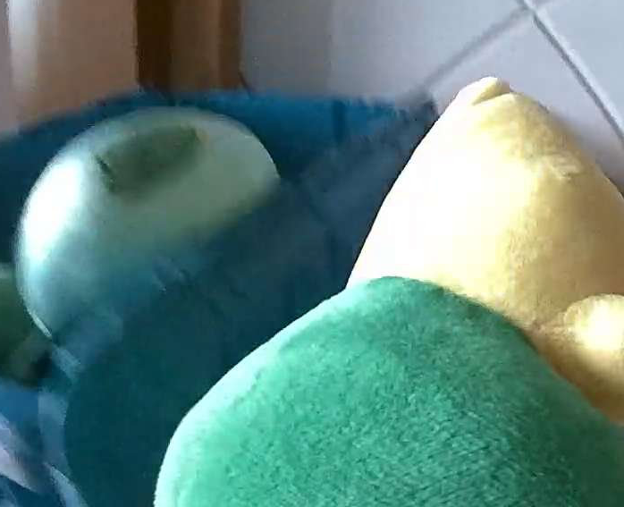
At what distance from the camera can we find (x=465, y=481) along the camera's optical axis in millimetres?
70

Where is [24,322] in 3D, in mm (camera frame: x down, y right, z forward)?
(32, -159, 271)

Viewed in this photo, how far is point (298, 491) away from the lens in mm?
75

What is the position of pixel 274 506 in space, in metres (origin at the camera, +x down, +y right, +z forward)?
(0.037, -0.006, 0.075)

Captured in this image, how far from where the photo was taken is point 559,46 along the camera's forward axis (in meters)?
0.679

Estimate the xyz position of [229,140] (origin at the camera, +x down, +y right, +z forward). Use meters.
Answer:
(-0.058, -0.043, 0.276)

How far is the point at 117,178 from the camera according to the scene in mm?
230

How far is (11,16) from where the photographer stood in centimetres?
80.5

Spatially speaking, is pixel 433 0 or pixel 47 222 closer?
pixel 47 222

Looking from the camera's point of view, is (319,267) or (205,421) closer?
(205,421)

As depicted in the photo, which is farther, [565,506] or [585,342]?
[585,342]

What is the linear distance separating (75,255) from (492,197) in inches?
6.95

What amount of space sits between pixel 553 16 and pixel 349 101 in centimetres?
32.5

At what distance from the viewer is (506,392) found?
0.269 ft

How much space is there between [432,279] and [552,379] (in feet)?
0.112

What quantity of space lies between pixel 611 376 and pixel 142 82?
2.636ft

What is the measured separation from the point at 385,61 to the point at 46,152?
1.607 feet

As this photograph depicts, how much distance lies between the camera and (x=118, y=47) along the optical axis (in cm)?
75.7

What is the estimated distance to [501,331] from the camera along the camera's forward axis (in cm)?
9.8

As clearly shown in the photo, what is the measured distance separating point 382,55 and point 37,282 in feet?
2.190

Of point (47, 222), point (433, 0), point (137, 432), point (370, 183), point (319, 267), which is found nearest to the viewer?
point (137, 432)

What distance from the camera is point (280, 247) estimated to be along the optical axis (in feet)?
0.856

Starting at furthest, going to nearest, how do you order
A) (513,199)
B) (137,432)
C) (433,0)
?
(433,0), (137,432), (513,199)
